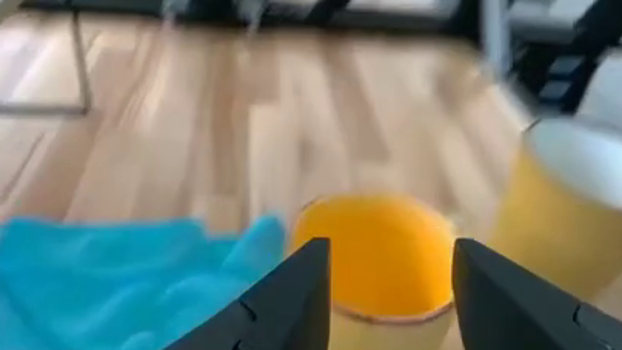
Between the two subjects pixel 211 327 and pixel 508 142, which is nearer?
pixel 211 327

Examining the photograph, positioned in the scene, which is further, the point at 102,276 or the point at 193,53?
the point at 193,53

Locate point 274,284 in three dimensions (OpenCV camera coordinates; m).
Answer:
(-0.006, 0.017, 0.080)

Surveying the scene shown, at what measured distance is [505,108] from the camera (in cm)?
58.1

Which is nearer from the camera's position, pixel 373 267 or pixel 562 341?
pixel 562 341

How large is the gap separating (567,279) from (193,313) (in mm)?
225

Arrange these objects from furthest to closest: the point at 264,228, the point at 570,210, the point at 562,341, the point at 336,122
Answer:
the point at 336,122
the point at 264,228
the point at 570,210
the point at 562,341

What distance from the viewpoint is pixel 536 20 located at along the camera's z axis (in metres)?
0.751

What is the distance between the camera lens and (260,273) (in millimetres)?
326

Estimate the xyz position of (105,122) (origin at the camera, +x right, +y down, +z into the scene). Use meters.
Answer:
(-0.191, -0.049, 0.482)

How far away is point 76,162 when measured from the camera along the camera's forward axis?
16.96 inches

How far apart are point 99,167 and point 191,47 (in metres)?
0.250

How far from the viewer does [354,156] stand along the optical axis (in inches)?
18.71

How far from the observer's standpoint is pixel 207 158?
1.486ft

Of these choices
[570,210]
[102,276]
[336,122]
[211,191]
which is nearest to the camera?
[570,210]

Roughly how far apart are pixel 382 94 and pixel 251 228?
0.287 metres

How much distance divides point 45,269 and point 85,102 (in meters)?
0.231

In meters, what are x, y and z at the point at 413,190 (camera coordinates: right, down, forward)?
(0.092, 0.014, 0.442)

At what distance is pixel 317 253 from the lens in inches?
3.72

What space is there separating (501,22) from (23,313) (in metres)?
0.611

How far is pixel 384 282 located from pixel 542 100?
24.70 inches

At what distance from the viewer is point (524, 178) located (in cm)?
29.0

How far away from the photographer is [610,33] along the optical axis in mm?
716
